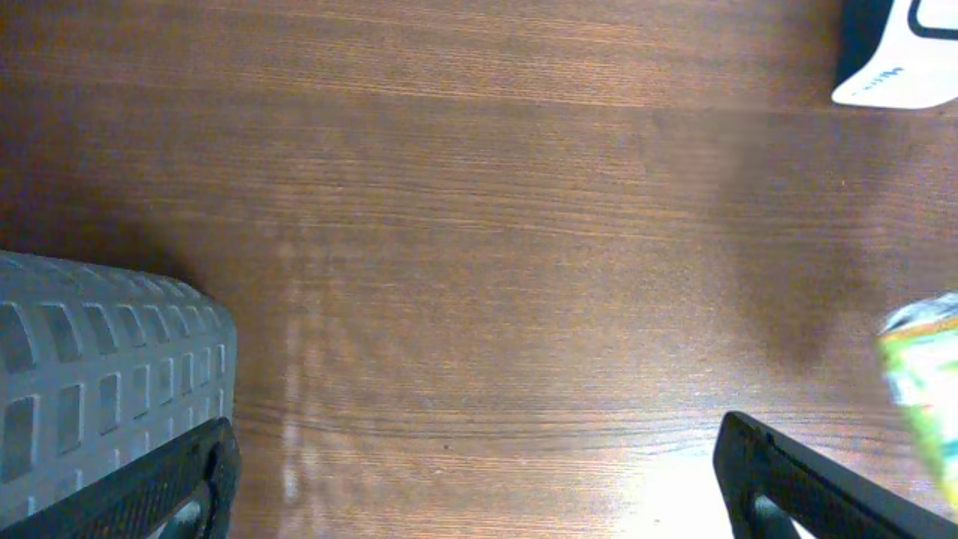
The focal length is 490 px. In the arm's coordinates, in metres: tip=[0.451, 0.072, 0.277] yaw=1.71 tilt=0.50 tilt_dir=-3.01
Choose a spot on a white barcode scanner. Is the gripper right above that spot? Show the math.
White barcode scanner: at (900, 32)
Where the gripper would land: (478, 330)
Gap right in the picture ≈ 0.280 m
Gap up in the picture ≈ 0.206 m
Picture right, in the arm's axes = (cos(yaw), sin(yaw)) = (cos(1.71), sin(1.71)) = (-0.139, 0.990)
Picture up, in the arm's axes = (-sin(yaw), cos(yaw)) = (-0.990, -0.139)
Move = gap right * picture right + gap up * picture up = 0.280 * (-0.139, 0.990) + 0.206 * (-0.990, -0.139) = (-0.243, 0.249) m
New position = tip + move = (0.451, 0.072) + (-0.243, 0.249) = (0.208, 0.321) m
Length of the move = sqrt((-0.243)^2 + 0.249^2) = 0.348 m
Lined up (within 0.02 m)? 0.348 >= 0.02, so no
